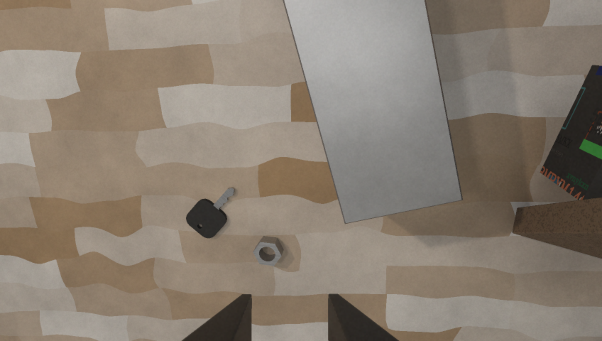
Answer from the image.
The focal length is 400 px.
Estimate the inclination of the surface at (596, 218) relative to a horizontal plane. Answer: 90 degrees.
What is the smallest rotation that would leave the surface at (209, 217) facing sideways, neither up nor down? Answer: 90 degrees.
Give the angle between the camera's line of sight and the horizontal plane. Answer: 70 degrees.
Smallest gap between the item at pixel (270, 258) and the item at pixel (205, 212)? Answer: 3.0 cm.
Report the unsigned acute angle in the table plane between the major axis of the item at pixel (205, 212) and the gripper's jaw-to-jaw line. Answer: 49 degrees.
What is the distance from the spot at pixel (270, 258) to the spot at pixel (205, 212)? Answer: 6.1 cm.
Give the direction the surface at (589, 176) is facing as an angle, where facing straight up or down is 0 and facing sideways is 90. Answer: 90 degrees.
